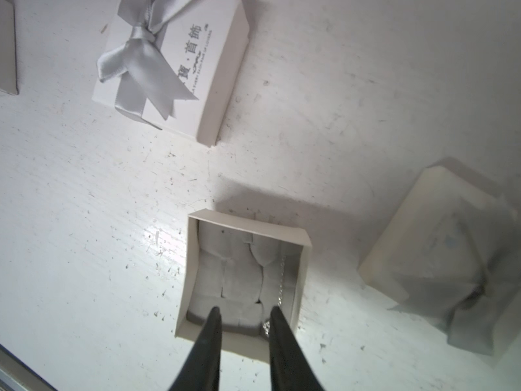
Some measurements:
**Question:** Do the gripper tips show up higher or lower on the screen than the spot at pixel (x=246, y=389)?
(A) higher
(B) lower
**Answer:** A

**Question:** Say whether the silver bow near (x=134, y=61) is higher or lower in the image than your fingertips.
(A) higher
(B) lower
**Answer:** A

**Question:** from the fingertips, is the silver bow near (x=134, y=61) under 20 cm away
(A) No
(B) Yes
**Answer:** B

